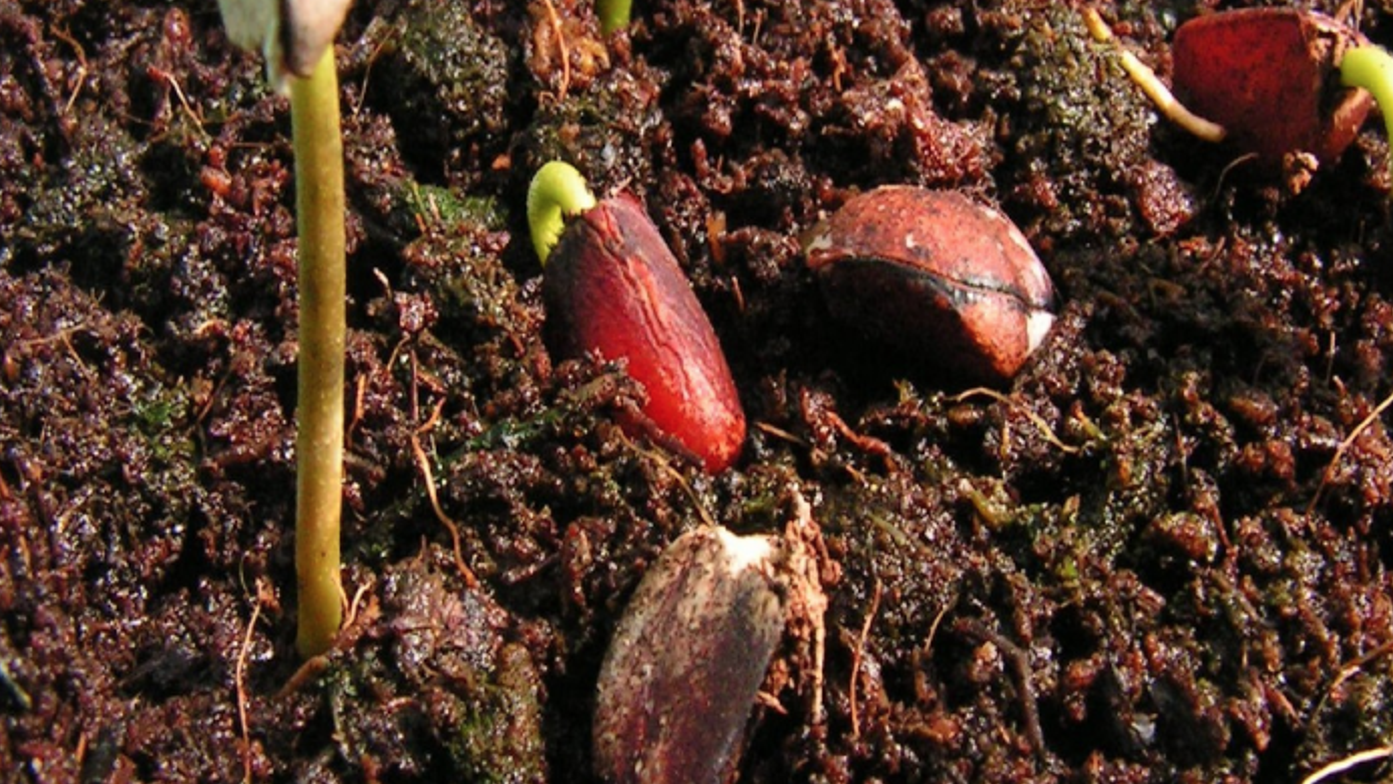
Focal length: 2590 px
Let me know whether the green stem @ x=318, y=352 is farther from the camera than 19cm. Reply YES or NO.
Answer: NO
Estimate the camera's range to the partially buried seed @ x=696, y=680. (Unit: centimetres) Digits only.
Answer: 9.3
How far away does pixel x=1112, y=602 sit from the point where this was shot? (Unit: centimetres) Digits only.
Answer: 9.8
How far is the partially buried seed @ x=696, y=680 located from the green stem @ x=318, y=352? (Unit: centimetres) Digits only.
Answer: 1.8
what is distance of pixel x=684, y=378 to the camera
(Unit: centimetres) Digits only.
Answer: 10.1
Estimate depth: pixel x=957, y=529. (Unit: centimetres) Digits only.
Answer: 10.0
Could you estimate how far pixel x=624, y=716 is from the camera? (Unit: centimetres) Digits only.
Answer: 9.3
Find the distance between pixel x=684, y=378 and pixel x=1112, y=602. (Unit: centimetres) Digits only.
Answer: 1.9
